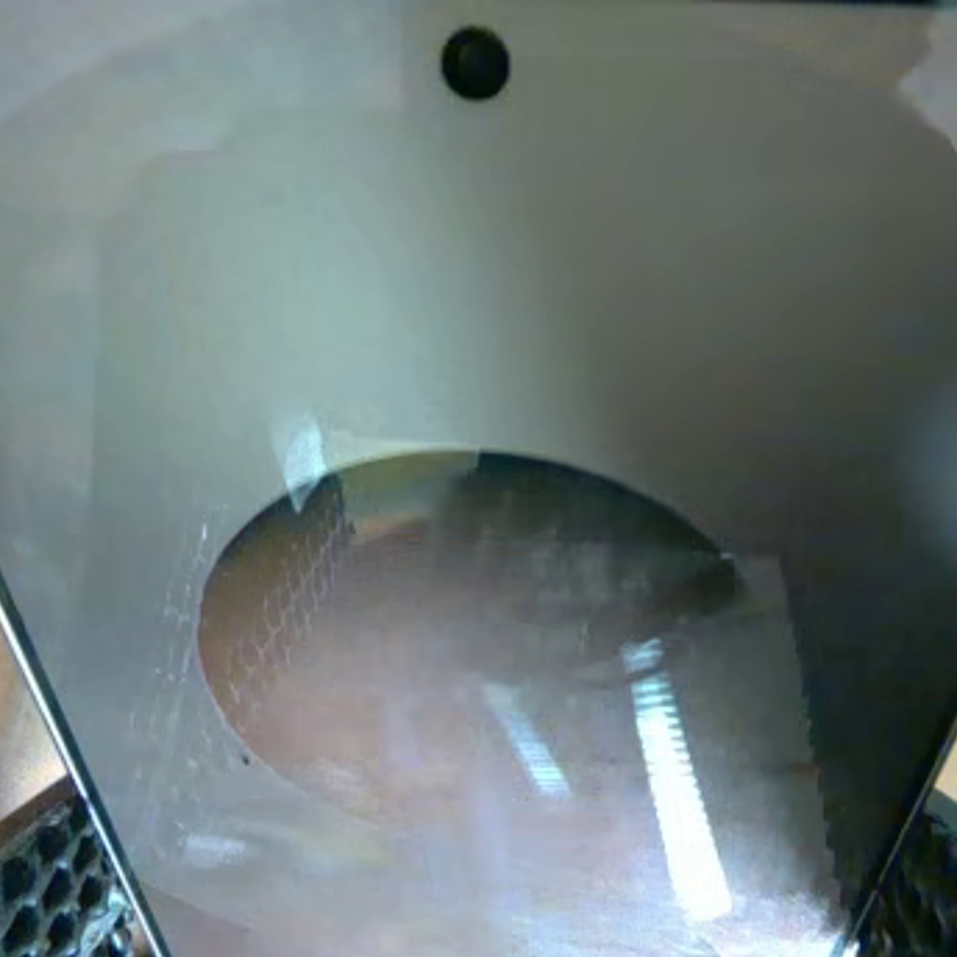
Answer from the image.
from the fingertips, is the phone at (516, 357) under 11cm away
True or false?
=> true
